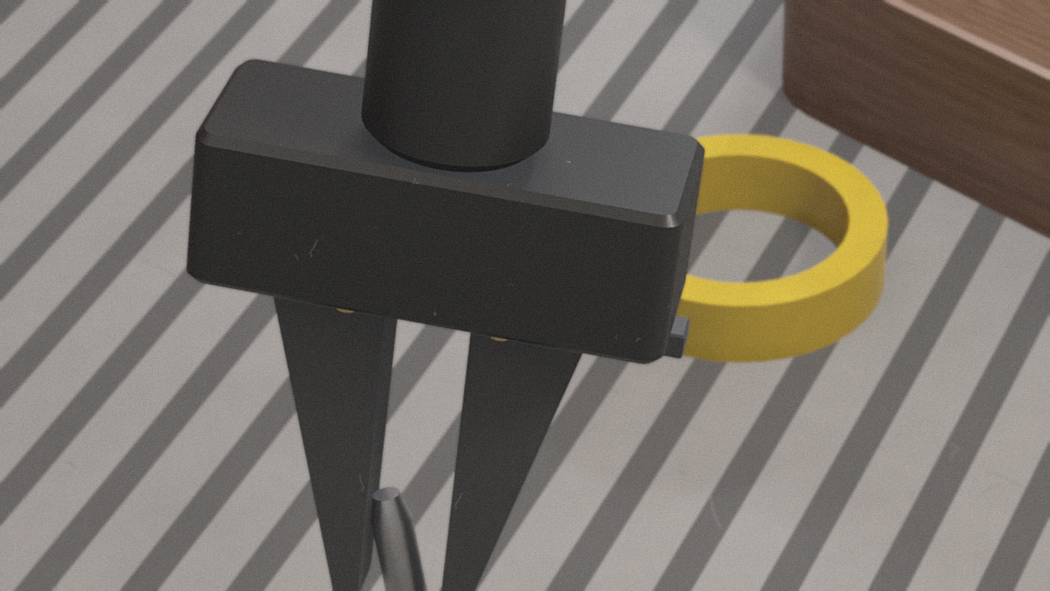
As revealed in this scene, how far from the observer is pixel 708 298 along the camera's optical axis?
115.0 centimetres

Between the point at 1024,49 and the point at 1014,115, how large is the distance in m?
0.114

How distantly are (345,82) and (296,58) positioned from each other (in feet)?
1.860

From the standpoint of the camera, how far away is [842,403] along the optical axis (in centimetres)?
114.2

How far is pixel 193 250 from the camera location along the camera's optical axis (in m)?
0.740

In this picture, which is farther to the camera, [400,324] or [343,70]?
[343,70]

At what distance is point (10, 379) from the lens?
1.163m

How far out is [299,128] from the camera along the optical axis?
2.407ft

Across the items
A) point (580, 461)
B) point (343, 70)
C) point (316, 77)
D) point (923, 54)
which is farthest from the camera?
point (343, 70)

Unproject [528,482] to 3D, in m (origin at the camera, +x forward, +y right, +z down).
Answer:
(1.113, 0.001, 0.061)

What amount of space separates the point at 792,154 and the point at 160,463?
0.255 meters

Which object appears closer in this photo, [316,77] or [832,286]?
[316,77]

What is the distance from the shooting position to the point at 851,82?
1.253 m

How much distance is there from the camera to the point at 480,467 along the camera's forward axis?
767mm

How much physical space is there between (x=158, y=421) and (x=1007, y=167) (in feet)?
1.025

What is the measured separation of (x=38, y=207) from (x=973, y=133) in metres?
0.337

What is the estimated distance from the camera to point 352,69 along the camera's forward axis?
1.312 meters

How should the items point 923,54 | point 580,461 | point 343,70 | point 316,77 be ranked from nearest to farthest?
point 316,77 < point 580,461 < point 923,54 < point 343,70

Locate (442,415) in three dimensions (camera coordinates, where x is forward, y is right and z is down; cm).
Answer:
(114.2, -2.8, 4.0)

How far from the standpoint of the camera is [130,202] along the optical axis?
1.245m

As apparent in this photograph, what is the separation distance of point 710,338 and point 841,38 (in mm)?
149

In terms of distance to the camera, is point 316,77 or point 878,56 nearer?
point 316,77

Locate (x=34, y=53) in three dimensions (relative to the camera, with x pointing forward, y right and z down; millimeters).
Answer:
(1326, -189, -93)
